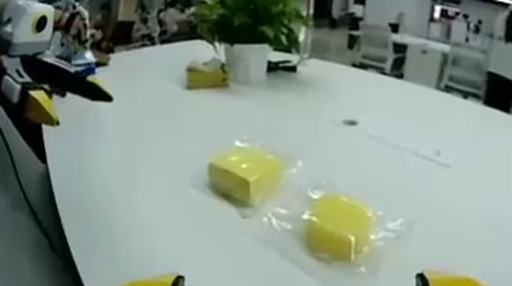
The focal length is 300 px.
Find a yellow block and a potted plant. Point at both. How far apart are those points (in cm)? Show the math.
Yellow block: at (340, 229), depth ≈ 30.9 cm
Potted plant: at (254, 19), depth ≈ 83.8 cm
Offset in the image plane ≈ 50.0 cm
Depth offset = 83.8 − 30.9 = 52.9 cm
Total distance = √(offset in the image plane² + depth offset²) = √(50.0² + 52.9²) = 72.8 cm
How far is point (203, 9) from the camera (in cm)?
88.7
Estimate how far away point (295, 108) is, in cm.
75.0
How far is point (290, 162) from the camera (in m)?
0.507
